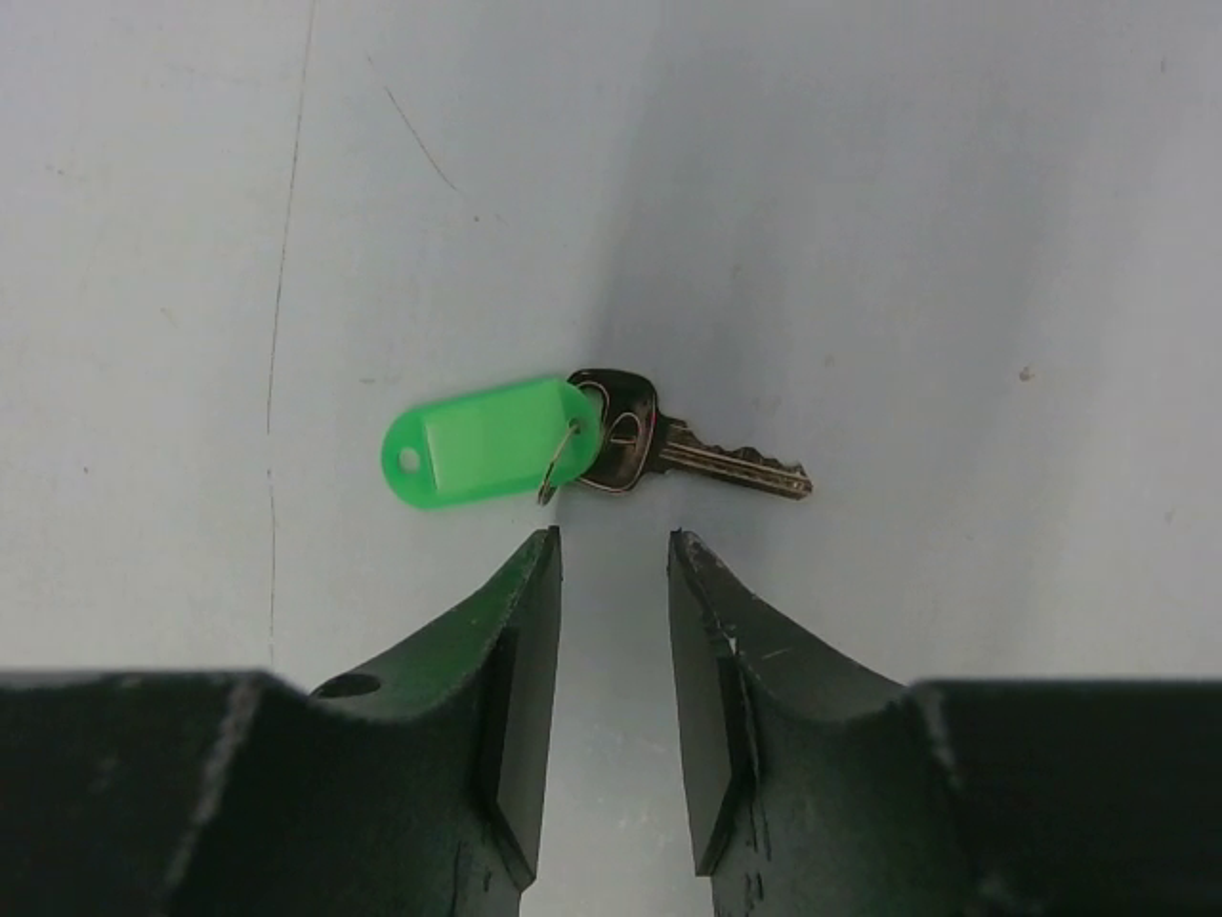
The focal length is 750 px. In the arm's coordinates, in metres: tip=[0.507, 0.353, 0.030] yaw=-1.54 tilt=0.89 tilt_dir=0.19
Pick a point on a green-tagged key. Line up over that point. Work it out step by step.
Green-tagged key: pixel (520, 438)
Where the gripper would land: (621, 542)
Offset right in the image ~ -0.020 m
Offset up in the image ~ 0.022 m
Image right, in the arm's axes = (cos(yaw), sin(yaw)) = (cos(-1.54), sin(-1.54)) = (0.031, -1.000)
Image up, in the arm's axes = (-sin(yaw), cos(yaw)) = (1.000, 0.031)
Move = offset right * image right + offset up * image up = -0.020 * (0.031, -1.000) + 0.022 * (1.000, 0.031) = (0.021, 0.021) m
New position = tip + move = (0.507, 0.353) + (0.021, 0.021) = (0.528, 0.374) m
Distance to move = sqrt(0.021**2 + 0.021**2) = 0.030 m
Lined up to begin with (within 0.02 m)? 0.030 >= 0.02, so no
